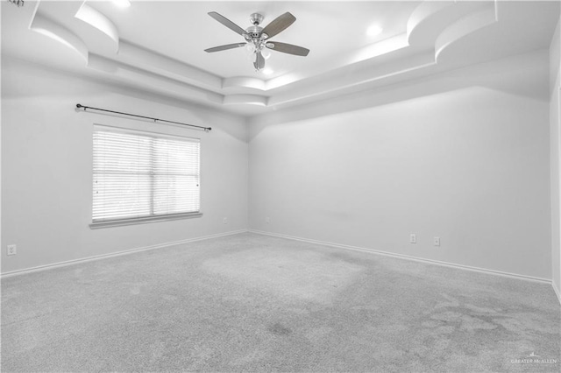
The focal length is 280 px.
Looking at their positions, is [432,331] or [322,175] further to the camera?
[322,175]

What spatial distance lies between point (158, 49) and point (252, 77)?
1628mm

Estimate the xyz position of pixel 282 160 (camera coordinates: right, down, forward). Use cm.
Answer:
(5, -55, 581)

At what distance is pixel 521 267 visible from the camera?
3281mm

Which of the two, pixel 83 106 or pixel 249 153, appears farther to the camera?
pixel 249 153

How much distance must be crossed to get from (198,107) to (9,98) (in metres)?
2.76

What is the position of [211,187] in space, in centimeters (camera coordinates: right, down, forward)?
(-144, 3, 575)

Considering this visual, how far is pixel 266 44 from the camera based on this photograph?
3076 millimetres

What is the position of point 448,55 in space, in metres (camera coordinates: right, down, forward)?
(2.01, -1.57, 3.30)

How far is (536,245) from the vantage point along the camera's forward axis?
3.21 meters

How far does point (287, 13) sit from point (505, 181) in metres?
3.21

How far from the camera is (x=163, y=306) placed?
8.25ft

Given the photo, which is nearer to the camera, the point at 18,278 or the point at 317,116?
the point at 18,278

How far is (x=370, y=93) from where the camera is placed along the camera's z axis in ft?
14.9

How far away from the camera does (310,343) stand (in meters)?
1.94

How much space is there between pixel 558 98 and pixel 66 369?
441 cm

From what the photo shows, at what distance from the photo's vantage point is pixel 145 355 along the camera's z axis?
1.81 m

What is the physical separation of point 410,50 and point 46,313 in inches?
189

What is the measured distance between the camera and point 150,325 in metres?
2.18

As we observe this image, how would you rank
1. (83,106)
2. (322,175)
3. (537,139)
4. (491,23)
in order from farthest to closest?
1. (322,175)
2. (83,106)
3. (537,139)
4. (491,23)

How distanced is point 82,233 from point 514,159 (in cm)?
581

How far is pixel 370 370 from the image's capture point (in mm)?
1660

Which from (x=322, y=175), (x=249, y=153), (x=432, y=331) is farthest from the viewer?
(x=249, y=153)
